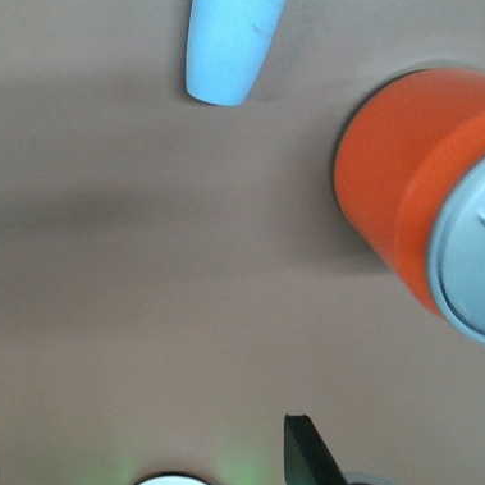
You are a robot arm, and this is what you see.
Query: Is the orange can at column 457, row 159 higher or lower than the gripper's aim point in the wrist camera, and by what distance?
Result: The up/down move of the end effector in its own frame that lines it up with the orange can is 9.5 centimetres up.
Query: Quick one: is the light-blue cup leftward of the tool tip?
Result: no
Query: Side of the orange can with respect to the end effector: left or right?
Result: Relative to the end effector, the orange can falls on the right.
